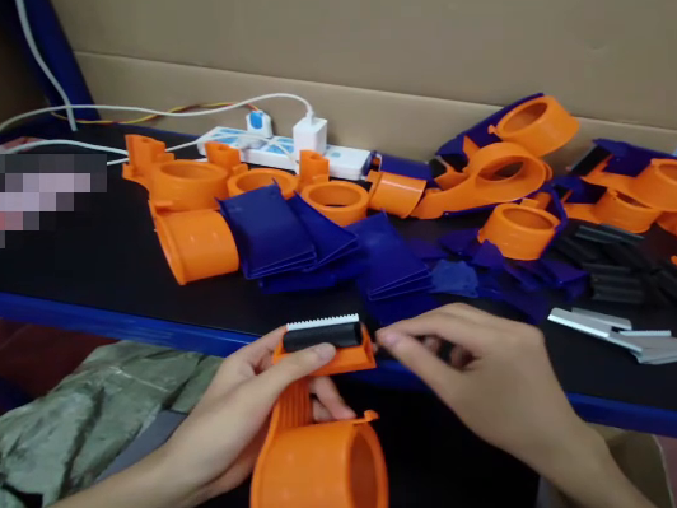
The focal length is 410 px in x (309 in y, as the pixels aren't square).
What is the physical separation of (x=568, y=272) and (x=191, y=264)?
1.154 ft

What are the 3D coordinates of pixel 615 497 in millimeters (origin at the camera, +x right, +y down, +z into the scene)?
(151, 175, 213)

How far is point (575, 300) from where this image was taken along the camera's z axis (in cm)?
37.3

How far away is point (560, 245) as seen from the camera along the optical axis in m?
0.433

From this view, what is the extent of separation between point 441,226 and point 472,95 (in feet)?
0.674

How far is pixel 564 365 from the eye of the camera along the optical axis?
1.313ft

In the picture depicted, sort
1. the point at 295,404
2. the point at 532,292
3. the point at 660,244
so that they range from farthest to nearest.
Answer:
the point at 660,244 > the point at 532,292 > the point at 295,404

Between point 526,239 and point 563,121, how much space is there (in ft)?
0.564

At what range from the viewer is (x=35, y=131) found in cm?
59.5

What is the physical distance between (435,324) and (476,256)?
0.595ft

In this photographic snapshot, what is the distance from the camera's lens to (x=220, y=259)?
0.344 meters

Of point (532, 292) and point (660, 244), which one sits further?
point (660, 244)

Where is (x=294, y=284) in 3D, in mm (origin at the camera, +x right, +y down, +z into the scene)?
(-35, 32, 348)

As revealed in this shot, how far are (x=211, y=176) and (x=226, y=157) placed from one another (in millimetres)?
55

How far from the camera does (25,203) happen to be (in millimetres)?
449

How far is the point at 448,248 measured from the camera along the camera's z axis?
42.3 centimetres

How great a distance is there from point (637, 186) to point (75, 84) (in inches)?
29.51

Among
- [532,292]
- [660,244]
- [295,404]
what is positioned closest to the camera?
[295,404]

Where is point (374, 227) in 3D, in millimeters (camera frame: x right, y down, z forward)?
(38, -37, 413)

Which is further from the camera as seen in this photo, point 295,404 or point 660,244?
point 660,244

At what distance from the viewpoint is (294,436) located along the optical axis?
23.4 cm

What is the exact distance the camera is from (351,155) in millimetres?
537
